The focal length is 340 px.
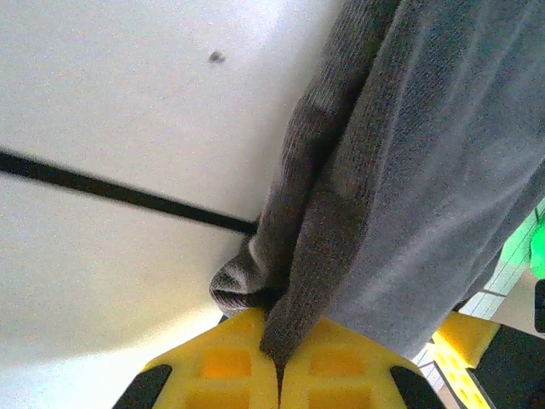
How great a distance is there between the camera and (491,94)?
0.398ft

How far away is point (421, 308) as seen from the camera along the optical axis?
16.7 centimetres

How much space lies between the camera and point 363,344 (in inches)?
2.84

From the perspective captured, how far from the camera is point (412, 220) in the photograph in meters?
0.13

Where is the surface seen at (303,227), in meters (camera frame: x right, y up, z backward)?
(0.008, -0.005, -0.082)

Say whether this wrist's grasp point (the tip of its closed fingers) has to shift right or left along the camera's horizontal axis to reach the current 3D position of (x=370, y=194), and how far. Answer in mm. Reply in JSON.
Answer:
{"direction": "right", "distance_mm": 20}

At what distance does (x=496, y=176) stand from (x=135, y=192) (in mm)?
153

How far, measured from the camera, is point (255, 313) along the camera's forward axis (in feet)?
0.29

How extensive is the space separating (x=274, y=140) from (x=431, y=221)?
8.6 cm

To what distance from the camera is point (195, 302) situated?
9.3cm

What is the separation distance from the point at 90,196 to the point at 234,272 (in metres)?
0.04

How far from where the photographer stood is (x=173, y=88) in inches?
2.44

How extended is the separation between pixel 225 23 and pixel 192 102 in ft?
0.05

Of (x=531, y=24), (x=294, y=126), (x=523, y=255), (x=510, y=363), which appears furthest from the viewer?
(x=523, y=255)

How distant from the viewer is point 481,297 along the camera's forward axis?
39.1cm

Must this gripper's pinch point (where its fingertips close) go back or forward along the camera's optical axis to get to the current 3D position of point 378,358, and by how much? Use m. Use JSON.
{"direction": "back", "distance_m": 0.027}

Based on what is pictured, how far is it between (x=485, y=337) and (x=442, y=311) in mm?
45

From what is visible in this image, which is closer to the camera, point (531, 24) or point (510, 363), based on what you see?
point (531, 24)

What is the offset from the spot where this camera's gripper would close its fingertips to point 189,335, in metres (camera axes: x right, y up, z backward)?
(-0.025, -0.003, -0.004)

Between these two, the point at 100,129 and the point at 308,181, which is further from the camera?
the point at 308,181

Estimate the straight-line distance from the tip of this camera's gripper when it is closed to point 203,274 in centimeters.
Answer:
2.5

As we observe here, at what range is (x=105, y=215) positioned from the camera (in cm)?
6.5

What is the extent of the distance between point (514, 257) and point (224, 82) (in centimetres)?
46.3

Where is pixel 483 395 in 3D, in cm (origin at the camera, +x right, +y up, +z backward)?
(12.4, -11.0, -19.4)

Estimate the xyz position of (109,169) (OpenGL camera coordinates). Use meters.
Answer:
(-0.030, 0.007, -0.062)

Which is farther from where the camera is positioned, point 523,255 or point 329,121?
point 523,255

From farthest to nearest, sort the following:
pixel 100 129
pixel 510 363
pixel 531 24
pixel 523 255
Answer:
pixel 523 255
pixel 510 363
pixel 531 24
pixel 100 129
